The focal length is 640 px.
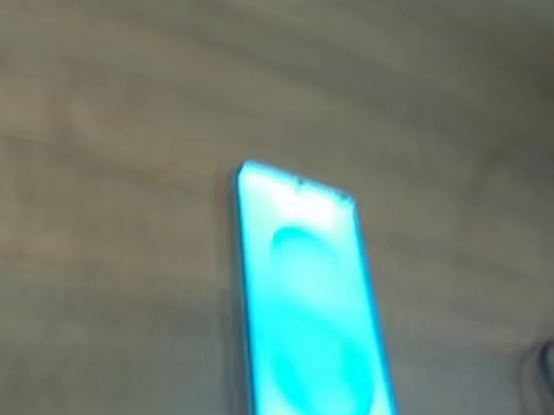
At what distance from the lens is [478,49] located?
56.9cm

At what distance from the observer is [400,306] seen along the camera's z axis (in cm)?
31.7

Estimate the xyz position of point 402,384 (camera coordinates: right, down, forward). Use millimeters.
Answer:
(55, 79, 288)

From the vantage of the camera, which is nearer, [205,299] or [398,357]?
[205,299]

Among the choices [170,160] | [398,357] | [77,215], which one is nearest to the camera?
[77,215]

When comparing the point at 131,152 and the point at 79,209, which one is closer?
the point at 79,209

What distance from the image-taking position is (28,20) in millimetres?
273

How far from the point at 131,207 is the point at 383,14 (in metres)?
0.315

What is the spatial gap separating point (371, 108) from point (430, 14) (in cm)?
18.2

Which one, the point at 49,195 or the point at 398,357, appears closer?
the point at 49,195

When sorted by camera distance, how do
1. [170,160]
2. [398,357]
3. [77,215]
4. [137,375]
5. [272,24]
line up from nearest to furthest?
[137,375] → [77,215] → [170,160] → [398,357] → [272,24]

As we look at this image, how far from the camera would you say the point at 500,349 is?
34.8 centimetres

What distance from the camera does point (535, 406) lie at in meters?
0.340

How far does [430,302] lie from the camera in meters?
0.333

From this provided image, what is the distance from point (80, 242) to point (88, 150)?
45 mm

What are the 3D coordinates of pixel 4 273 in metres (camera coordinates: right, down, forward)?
(-0.091, 0.022, 0.200)

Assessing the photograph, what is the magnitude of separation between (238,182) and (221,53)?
0.299 feet

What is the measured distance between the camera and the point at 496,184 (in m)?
0.450

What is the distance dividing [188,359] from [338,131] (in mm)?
185

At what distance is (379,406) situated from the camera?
0.876ft

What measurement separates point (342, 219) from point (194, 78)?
0.331ft

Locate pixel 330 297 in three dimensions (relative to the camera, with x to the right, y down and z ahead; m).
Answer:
(0.023, 0.040, 0.285)

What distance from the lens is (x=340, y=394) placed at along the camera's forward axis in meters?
0.257
